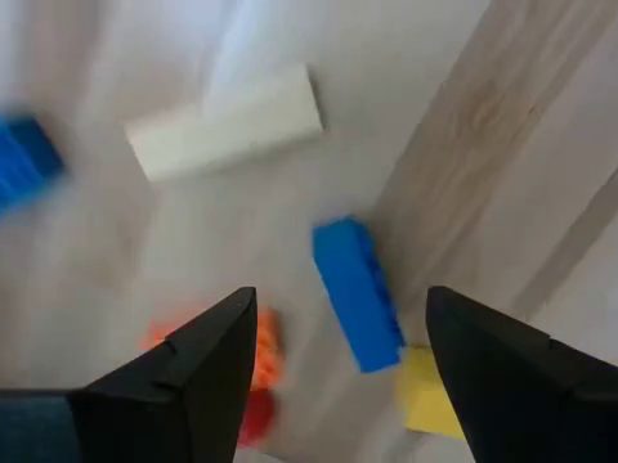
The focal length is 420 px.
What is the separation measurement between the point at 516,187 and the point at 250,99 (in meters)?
0.124

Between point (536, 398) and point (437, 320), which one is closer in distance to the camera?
point (536, 398)

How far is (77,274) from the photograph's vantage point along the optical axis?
200mm

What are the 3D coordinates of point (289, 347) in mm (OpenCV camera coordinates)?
(-11, 62, 222)

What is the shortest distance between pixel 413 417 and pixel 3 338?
0.708 feet

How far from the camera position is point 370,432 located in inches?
9.81

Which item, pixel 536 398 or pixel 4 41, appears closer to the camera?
pixel 536 398

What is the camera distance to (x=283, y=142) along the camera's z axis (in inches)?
6.57

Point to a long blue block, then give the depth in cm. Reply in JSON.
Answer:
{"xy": [357, 295], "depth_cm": 17.0}

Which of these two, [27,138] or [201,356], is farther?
[27,138]

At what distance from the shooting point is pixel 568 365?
6.5 cm

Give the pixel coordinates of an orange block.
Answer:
[262, 347]

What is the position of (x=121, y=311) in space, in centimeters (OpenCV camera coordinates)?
(-9.5, 4.1, 20.9)

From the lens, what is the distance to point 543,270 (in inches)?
8.16

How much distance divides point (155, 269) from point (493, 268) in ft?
0.542

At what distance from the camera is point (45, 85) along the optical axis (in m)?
0.165

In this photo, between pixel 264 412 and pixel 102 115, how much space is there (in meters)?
0.171

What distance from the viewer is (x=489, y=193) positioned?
19.0cm

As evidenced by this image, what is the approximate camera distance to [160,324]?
213 millimetres
